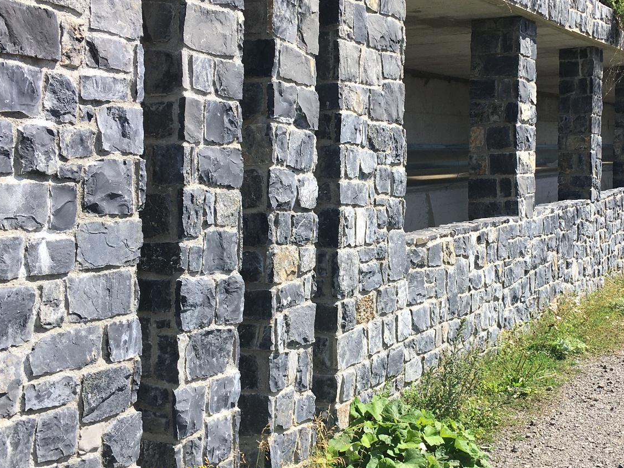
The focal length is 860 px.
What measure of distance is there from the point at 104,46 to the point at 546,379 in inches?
186

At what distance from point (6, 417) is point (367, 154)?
9.89 ft

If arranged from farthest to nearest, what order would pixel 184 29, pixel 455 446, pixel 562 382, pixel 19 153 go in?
pixel 562 382 → pixel 455 446 → pixel 184 29 → pixel 19 153

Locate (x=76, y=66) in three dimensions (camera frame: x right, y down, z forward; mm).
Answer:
(-967, -695, 3635)

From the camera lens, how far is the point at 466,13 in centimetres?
766

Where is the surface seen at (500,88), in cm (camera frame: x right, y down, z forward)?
(178, -137, 794)

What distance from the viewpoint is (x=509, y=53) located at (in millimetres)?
7858

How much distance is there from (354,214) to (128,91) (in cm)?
204

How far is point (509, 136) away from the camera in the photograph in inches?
312

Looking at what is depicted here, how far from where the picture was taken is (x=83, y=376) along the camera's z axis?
369 centimetres

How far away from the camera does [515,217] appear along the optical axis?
8028mm

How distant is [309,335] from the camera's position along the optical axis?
5113 mm

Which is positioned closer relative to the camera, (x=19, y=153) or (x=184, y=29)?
(x=19, y=153)

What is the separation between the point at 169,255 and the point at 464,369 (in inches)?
119

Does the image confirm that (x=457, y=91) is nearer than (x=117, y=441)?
No

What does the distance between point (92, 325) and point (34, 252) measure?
44 centimetres

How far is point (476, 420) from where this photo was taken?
603cm

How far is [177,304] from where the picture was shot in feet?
13.7

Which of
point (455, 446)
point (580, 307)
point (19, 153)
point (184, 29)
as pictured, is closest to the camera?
point (19, 153)

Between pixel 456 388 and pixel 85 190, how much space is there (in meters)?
3.28

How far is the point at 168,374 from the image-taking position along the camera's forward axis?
166 inches

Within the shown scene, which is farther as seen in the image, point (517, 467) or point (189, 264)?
point (517, 467)

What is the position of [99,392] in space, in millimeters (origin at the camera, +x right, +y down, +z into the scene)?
(-901, 675, 3761)
